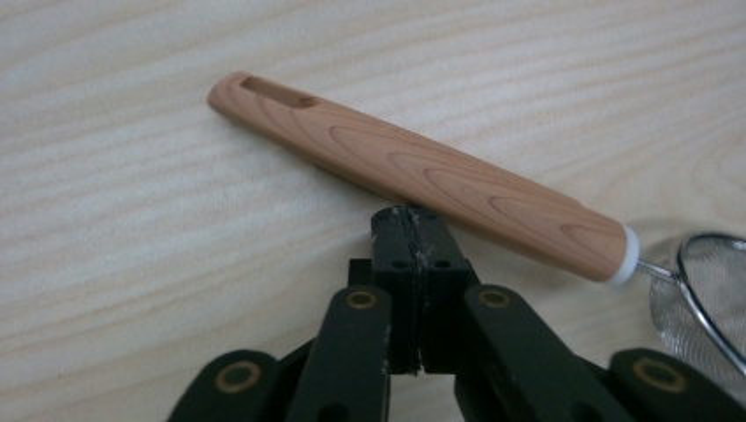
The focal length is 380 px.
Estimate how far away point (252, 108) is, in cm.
11.1
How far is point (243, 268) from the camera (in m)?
0.115
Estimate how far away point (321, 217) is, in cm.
12.0
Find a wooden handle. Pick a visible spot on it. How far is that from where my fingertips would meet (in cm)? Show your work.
Where the fingertips would meet: pixel (405, 236), depth: about 11.4 cm
Wooden handle: pixel (405, 166), depth: about 10.9 cm
Ahead = object depth - fingertip depth = 10.9 - 11.4 = -0.5 cm
Right of the fingertips: about 0.0 cm
Down from the fingertips: about -2.0 cm
Straight-line distance = sqrt(ahead^2 + right^2 + down^2) = sqrt((-0.5)^2 + 0.0^2 + (-2.0)^2) = 2.1 cm
